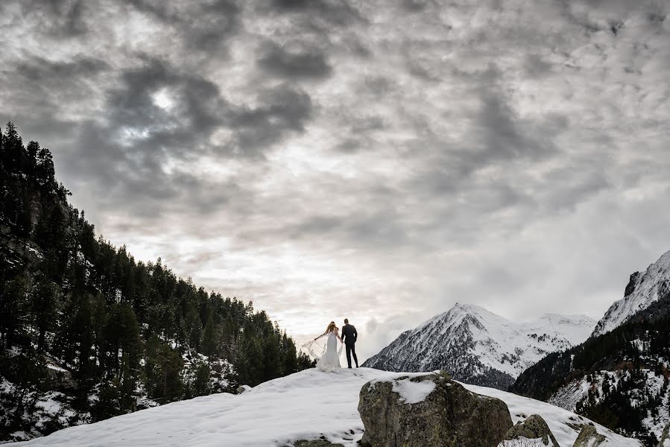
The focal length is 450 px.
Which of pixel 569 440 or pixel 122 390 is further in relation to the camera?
pixel 122 390

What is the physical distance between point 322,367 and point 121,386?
5485 centimetres

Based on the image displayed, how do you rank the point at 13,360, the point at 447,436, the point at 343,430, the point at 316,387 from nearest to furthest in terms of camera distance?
the point at 447,436 < the point at 343,430 < the point at 316,387 < the point at 13,360

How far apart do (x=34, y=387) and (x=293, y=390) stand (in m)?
54.3

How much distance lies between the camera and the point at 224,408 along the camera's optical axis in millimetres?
19812

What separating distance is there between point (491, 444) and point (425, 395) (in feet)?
7.82

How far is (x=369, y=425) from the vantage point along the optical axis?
44.4ft

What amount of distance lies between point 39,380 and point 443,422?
6494cm

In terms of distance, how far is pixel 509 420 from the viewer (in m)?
13.7

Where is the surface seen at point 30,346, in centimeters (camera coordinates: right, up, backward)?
(-4474, -1815, -6562)

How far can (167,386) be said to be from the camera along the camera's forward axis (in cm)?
7875

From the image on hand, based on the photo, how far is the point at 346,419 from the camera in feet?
52.7

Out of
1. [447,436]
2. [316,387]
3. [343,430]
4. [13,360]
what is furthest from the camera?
[13,360]

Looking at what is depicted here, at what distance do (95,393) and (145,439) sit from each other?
7215cm

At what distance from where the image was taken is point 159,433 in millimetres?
16047

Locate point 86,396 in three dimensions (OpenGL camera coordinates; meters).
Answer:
(-39.83, -27.73, -71.38)

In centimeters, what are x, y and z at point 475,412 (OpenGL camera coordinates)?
(409, -548, -1295)

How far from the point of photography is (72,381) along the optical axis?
74000 millimetres

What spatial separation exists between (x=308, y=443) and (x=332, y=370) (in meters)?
14.2

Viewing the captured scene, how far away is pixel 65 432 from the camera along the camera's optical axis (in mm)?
17797

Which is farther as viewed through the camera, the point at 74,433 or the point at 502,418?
the point at 74,433

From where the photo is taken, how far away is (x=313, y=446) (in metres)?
13.4

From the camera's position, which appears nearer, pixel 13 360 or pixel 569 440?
pixel 569 440
